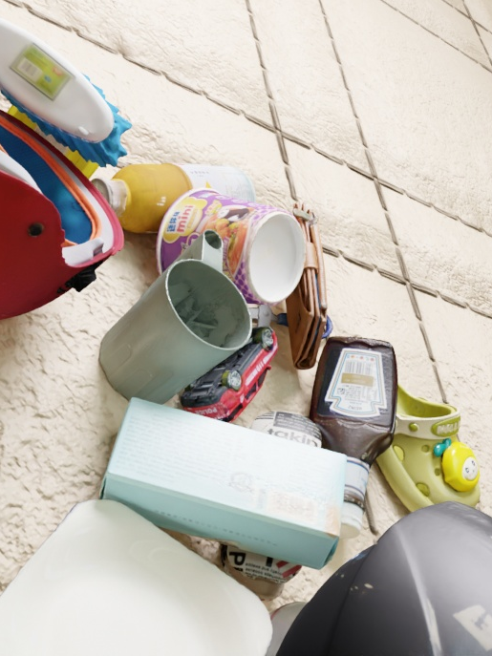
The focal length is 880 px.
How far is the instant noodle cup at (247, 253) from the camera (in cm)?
78.5
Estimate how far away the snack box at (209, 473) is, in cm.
64.7
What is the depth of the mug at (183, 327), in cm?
72.2
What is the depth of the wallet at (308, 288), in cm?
84.0
